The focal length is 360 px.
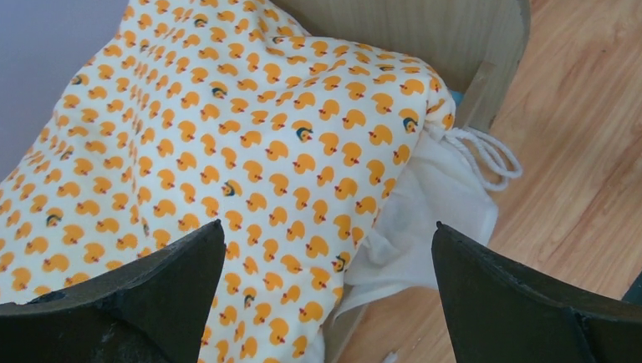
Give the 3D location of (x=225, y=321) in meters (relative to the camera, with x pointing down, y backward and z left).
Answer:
(0.104, -0.268, 0.071)

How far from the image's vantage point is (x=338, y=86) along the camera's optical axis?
0.858 feet

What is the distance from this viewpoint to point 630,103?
1.269 ft

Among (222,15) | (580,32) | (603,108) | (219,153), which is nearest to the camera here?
(219,153)

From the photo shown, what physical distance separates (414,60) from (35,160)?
34.3 cm

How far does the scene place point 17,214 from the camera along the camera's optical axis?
29.6 cm

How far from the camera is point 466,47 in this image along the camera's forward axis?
1.001 feet

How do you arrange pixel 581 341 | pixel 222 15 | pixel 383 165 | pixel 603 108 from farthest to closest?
pixel 603 108 → pixel 222 15 → pixel 383 165 → pixel 581 341

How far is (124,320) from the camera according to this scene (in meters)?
0.076

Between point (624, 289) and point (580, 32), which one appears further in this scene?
point (580, 32)

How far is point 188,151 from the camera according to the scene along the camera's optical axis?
11.23 inches

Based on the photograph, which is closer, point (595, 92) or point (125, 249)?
point (125, 249)

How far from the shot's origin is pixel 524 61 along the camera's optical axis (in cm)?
43.2

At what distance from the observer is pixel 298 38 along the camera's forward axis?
1.045 ft

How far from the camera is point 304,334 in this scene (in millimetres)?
235

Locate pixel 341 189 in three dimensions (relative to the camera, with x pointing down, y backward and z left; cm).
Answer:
(0.5, -24.3, -1.4)

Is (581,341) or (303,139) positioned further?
(303,139)

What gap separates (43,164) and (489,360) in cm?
36.8

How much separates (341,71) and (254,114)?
0.243 ft

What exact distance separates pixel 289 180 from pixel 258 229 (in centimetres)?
4.2

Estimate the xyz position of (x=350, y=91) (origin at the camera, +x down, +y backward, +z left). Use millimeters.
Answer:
(-64, -257, -21)

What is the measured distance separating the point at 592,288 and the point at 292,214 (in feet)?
1.007

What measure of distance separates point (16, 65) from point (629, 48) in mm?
763
